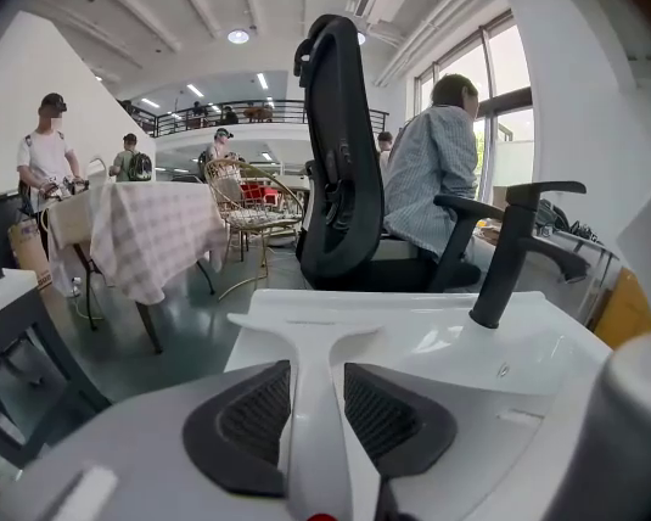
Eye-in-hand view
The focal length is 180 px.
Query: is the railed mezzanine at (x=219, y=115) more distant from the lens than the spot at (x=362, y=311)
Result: Yes
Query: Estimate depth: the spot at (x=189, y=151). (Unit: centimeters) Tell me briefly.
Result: Along the camera's viewing axis, the spot at (x=189, y=151) is 448.2 cm out.
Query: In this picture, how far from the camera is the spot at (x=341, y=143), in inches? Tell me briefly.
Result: From where the picture was taken, the spot at (x=341, y=143) is about 16.6 in away.
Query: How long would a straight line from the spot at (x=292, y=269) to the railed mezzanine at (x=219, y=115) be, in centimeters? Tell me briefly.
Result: The distance from the spot at (x=292, y=269) to the railed mezzanine at (x=219, y=115) is 601.4 cm.
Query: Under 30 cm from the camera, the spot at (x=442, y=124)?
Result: No
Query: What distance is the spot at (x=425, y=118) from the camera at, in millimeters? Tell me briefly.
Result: The spot at (x=425, y=118) lies at roughly 464 mm from the camera.
